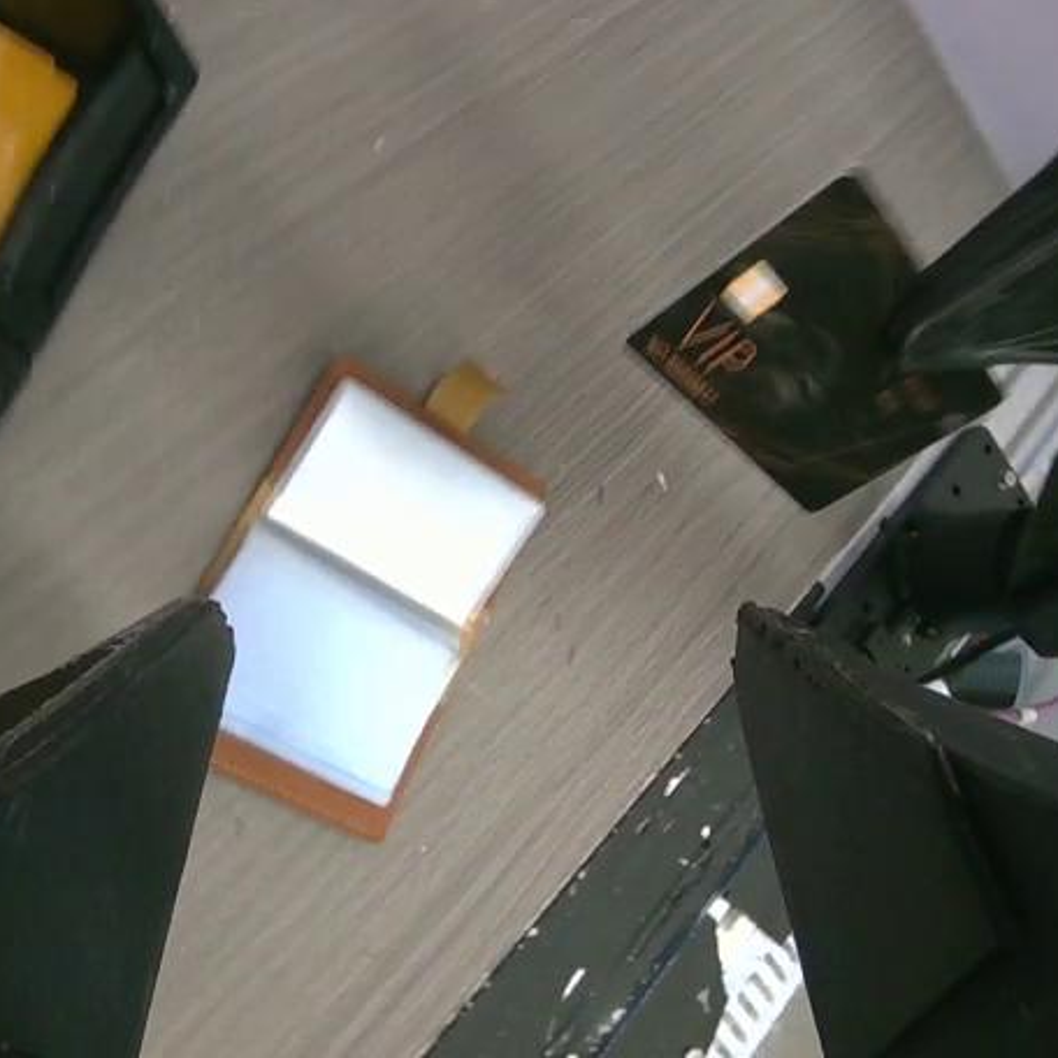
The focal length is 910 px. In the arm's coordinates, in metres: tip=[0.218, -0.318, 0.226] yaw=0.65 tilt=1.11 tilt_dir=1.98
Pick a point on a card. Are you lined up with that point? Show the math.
Card: at (771, 349)
Going straight down, the gripper lands at: (245, 649)
Offset right in the image ≈ 0.067 m
Offset up in the image ≈ 0.056 m
Image right, in the arm's axes = (cos(yaw), sin(yaw)) = (cos(0.65), sin(0.65)) = (0.796, 0.605)
Image up, in the arm's axes = (-sin(yaw), cos(yaw)) = (-0.605, 0.796)
Move = offset right × image right + offset up × image up = 0.067 × (0.796, 0.605) + 0.056 × (-0.605, 0.796) = (0.019, 0.085) m
Target = tip + move = (0.218, -0.318) + (0.019, 0.085) = (0.237, -0.233) m
Length of the move = √(0.019² + 0.085²) = 0.087 m
Lined up (within 0.02 m)? 0.087 ≥ 0.02, so no
